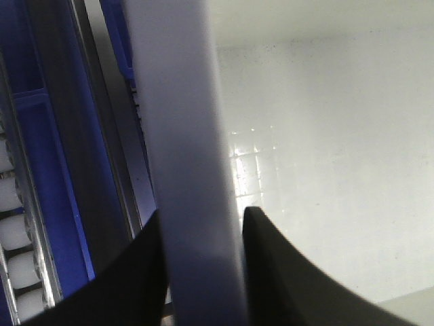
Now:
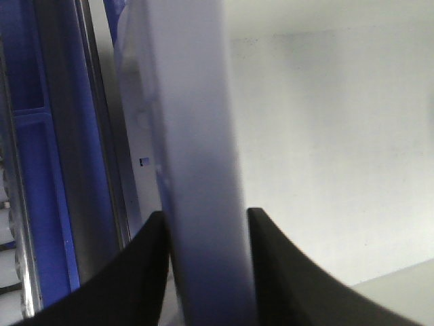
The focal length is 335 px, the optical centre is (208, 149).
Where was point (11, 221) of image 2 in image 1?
[17, 188]
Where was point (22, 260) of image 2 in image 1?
[32, 223]
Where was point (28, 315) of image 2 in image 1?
[42, 272]
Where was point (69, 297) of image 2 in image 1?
on the gripper
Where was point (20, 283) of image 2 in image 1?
[32, 244]
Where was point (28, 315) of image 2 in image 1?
[41, 272]
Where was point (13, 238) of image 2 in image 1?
[22, 203]
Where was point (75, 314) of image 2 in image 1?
on the gripper
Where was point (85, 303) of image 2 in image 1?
on the gripper
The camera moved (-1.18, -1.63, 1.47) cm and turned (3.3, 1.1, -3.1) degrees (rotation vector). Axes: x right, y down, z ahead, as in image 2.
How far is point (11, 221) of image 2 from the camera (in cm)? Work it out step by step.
Same point in image 1: (17, 188)
Lens distortion: small
With the camera's turn undone = (17, 188) rotated by (-3.3, -1.1, 3.1) degrees = (4, 197)
Disparity in y = 197 - 221 = -24 px
Pixels from centre = 197 - 149 = 48 px
Depth = (focal length × move down - pixels from centre × move ahead) / disparity = (335 × (-1.63) - 48 × 1.47) / (-24) = (-546.05 - 70.56) / (-24) = -616.61 / (-24) = 25.7 cm
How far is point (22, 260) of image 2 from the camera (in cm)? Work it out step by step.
Same point in image 1: (32, 223)
Lens distortion: small
With the camera's turn undone = (32, 223) rotated by (-3.3, -1.1, 3.1) degrees = (17, 234)
Disparity in y = 234 - 260 = -26 px
Pixels from centre = 234 - 149 = 85 px
Depth = (focal length × move down - pixels from centre × move ahead) / disparity = (335 × (-1.63) - 85 × 1.47) / (-26) = (-546.05 - 124.95) / (-26) = -671 / (-26) = 25.8 cm
